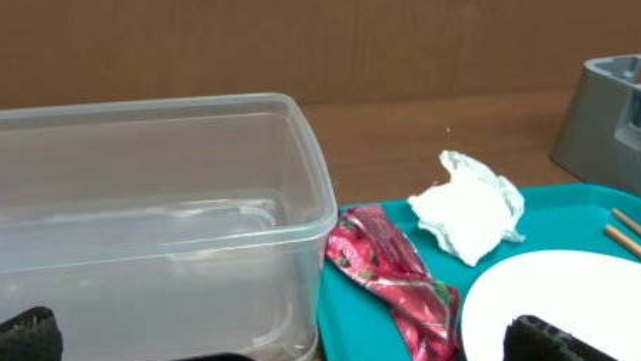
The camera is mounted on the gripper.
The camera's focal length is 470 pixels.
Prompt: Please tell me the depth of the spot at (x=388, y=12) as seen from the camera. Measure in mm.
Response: 580 mm

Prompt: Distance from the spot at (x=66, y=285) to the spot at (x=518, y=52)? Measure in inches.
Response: 25 in

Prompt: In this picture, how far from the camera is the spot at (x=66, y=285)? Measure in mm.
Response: 211 mm

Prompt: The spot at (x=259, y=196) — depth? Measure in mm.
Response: 411 mm

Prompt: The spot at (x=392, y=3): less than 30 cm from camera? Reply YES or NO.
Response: NO

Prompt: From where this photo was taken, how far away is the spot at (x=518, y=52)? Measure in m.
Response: 0.65 m

